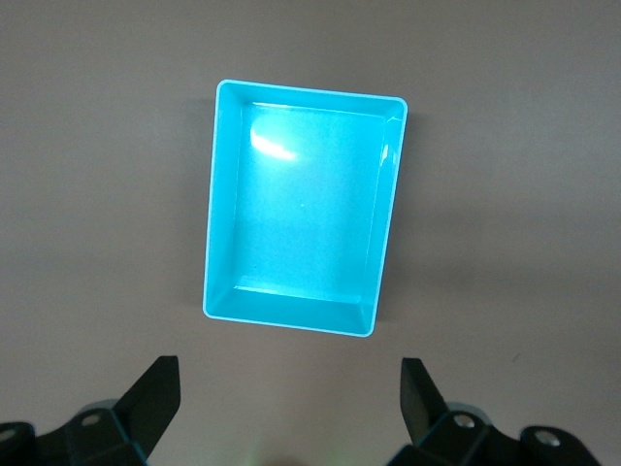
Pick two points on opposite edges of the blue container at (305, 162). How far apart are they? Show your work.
Physical size ≈ 32.4 cm
Edges: (288, 326), (313, 89)
Apparent size = sqrt((313 - 288)^2 + (326 - 89)^2) = 238 px
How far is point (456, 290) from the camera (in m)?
0.61
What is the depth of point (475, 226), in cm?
59.2
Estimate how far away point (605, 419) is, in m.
0.65
